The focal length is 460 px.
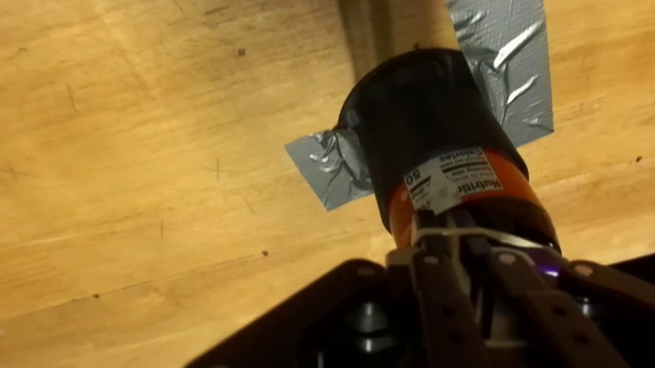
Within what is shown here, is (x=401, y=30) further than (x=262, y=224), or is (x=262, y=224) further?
(x=262, y=224)

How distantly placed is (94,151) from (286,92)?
4.55 inches

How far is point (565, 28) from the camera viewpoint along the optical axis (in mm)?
247

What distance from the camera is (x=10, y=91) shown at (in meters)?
0.239

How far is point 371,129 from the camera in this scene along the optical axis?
0.245 metres

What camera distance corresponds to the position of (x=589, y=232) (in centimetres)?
39.2

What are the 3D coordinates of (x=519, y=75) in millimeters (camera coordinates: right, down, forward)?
(114, -65, 265)

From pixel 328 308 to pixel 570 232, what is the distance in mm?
354

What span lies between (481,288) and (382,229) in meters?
0.228

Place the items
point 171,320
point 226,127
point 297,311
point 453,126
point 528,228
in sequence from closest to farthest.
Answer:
1. point 297,311
2. point 528,228
3. point 453,126
4. point 226,127
5. point 171,320

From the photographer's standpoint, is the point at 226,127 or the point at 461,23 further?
the point at 226,127

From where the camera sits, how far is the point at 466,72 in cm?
25.4

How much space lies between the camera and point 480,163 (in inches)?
7.92

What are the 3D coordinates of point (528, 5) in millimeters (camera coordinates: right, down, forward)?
(106, -94, 234)

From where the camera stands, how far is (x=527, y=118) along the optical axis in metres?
0.291

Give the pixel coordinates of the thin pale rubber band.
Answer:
(522, 241)

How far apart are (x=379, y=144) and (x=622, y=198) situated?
0.833 feet

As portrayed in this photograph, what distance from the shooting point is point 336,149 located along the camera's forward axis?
29.2cm
